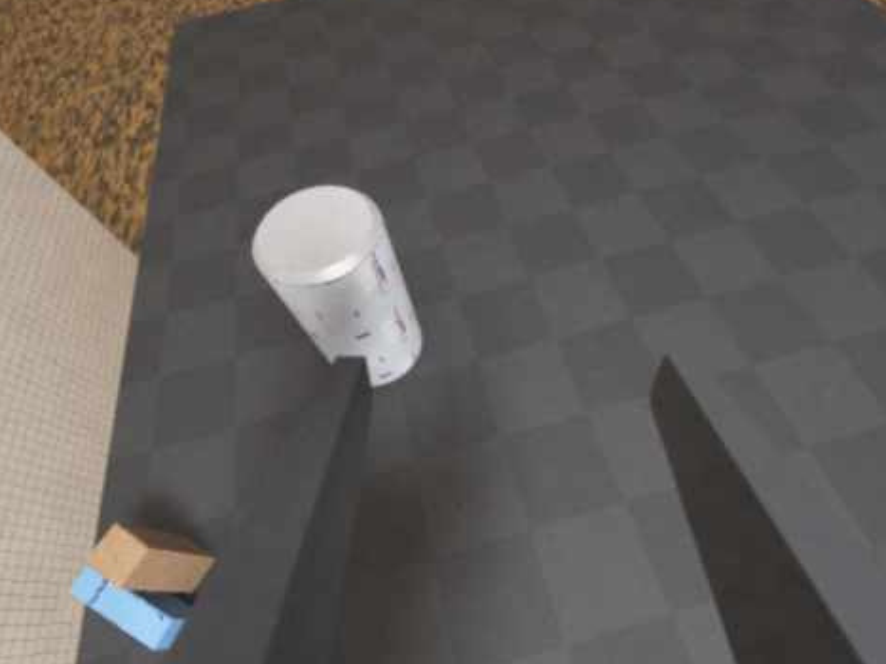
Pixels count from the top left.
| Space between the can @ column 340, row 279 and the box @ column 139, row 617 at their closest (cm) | 15 |
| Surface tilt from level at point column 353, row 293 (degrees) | 90 |
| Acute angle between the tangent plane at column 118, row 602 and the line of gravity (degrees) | 90 |
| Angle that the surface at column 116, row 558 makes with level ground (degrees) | 0 |
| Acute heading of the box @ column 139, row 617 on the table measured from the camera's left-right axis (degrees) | 26 |
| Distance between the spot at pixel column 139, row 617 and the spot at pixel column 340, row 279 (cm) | 19 |
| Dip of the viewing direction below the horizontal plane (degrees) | 58 |
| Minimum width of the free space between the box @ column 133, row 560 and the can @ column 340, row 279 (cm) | 13 |
